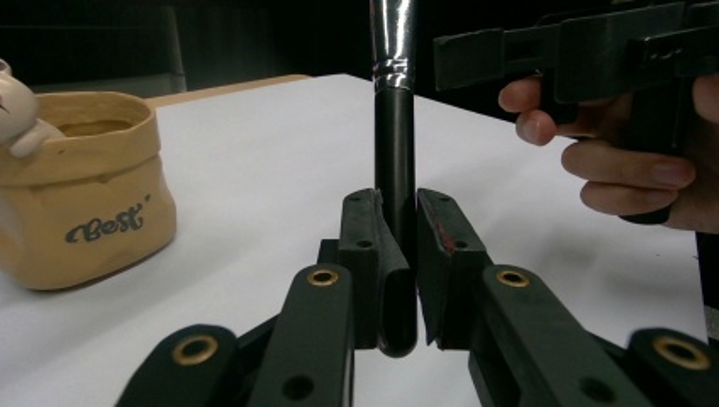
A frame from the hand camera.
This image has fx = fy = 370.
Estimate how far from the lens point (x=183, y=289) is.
18.9 cm
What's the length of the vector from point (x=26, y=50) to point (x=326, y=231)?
161.7 cm
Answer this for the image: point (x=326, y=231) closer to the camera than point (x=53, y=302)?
no
